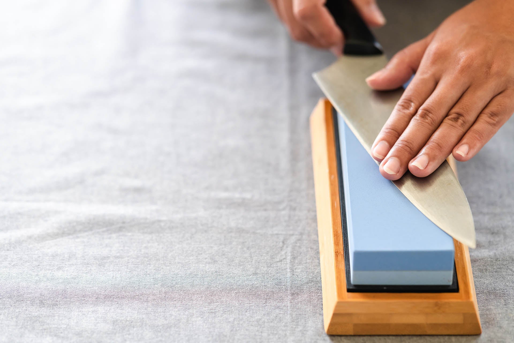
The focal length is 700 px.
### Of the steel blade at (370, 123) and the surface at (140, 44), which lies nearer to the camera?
The steel blade at (370, 123)

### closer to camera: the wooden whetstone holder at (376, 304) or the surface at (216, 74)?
The wooden whetstone holder at (376, 304)

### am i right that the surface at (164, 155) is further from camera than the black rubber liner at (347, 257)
Yes

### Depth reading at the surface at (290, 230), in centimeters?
Roughly 51.0 cm

